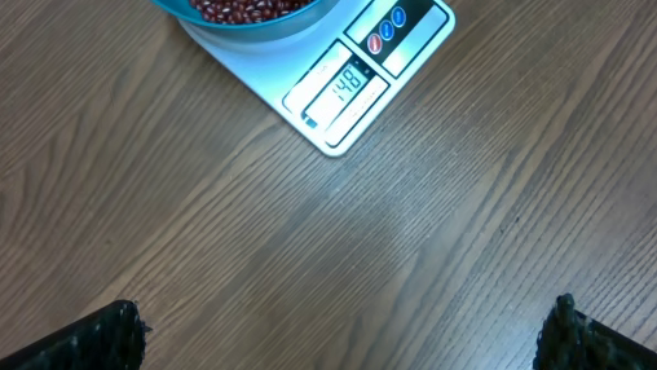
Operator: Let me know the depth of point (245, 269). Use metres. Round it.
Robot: 0.34
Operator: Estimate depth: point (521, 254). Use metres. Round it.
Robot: 0.32
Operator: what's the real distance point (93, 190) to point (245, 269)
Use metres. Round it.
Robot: 0.14
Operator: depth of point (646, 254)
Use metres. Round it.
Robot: 0.31
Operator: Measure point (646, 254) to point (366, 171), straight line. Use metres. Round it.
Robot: 0.23
